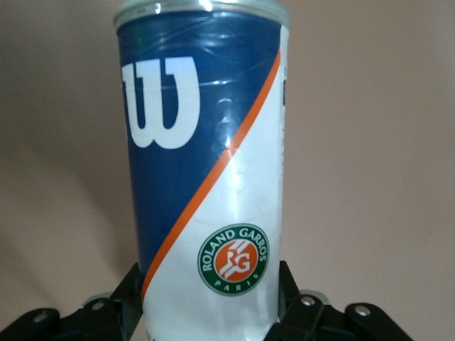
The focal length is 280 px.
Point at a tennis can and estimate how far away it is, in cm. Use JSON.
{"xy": [206, 141], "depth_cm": 9.7}
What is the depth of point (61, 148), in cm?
20.9
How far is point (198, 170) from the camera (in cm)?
10.0
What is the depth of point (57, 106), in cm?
20.5
